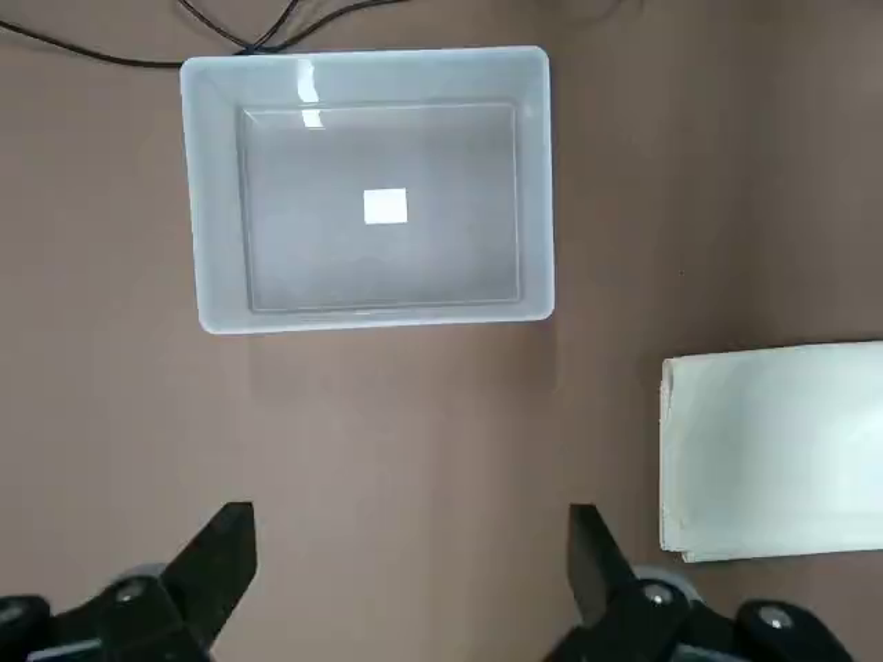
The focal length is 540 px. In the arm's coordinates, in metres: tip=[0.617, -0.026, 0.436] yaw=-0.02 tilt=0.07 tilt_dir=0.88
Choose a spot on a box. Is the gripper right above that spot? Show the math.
Box: at (538, 195)
Where the gripper would land: (426, 355)
Offset right in the picture: about 0.106 m
Offset up in the picture: about 0.158 m
Picture right, in the arm's axes = (cos(yaw), sin(yaw)) = (cos(-0.02), sin(-0.02)) = (1.000, -0.020)
Picture up, in the arm's axes = (-sin(yaw), cos(yaw)) = (0.020, 1.000)
Move = offset right * picture right + offset up * picture up = 0.106 * (1.000, -0.020) + 0.158 * (0.020, 1.000) = (0.109, 0.156) m
Target = tip + move = (0.617, -0.026) + (0.109, 0.156) = (0.726, 0.130) m
Length of the move = sqrt(0.109^2 + 0.156^2) = 0.190 m
Lined up (within 0.02 m)? 0.190 >= 0.02, so no
